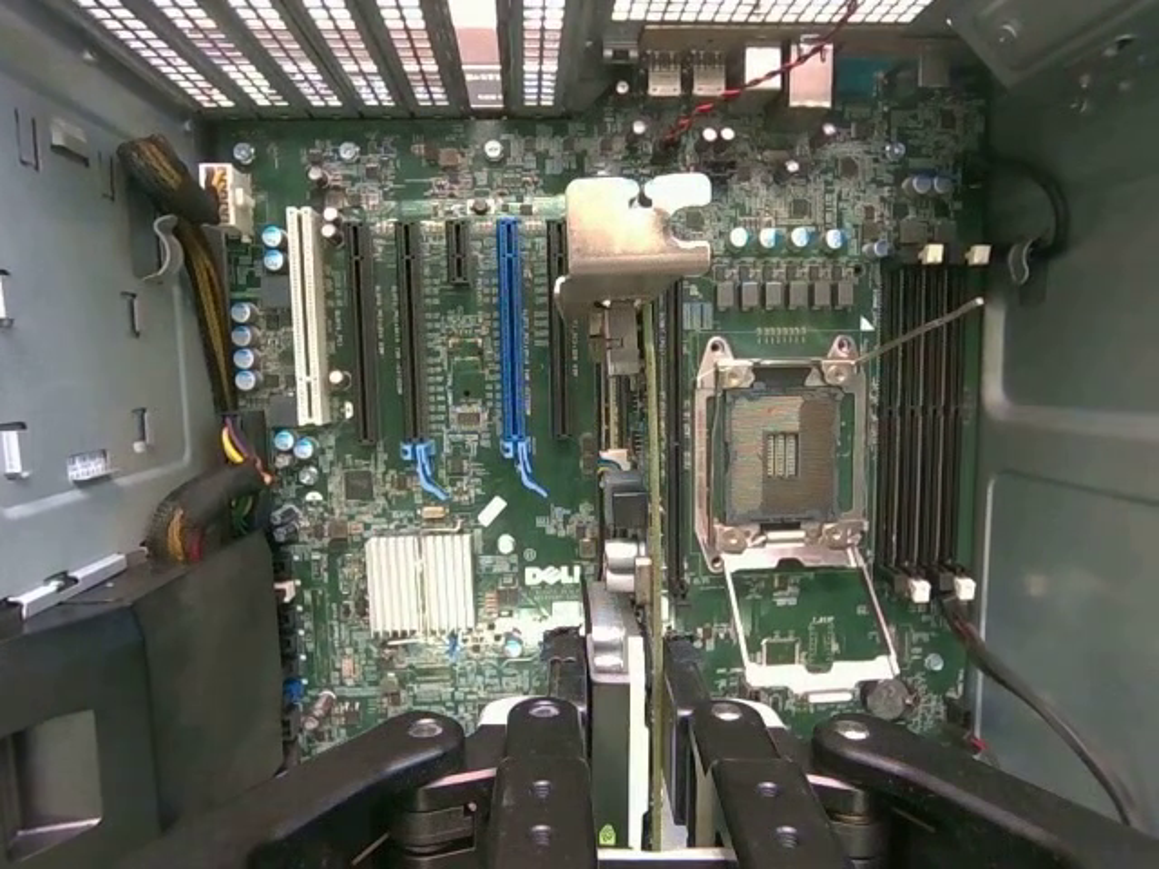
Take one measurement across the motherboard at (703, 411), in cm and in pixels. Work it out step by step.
True span ≈ 30.6 cm
Edge pixels: (268, 426), (975, 402)
Span in the image = √((975 − 268)² + (426 − 402)²) = 707 px
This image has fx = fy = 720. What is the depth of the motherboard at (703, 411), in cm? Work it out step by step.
Depth = focal length × true span / span in the image = 720 × 30.6 / 707 = 31.2 cm
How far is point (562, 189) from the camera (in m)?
0.294
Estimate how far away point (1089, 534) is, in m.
0.259
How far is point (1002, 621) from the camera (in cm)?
30.7
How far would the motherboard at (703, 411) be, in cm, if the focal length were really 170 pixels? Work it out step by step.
Depth = focal length × true span / span in the image = 170 × 30.6 / 707 = 7.4 cm
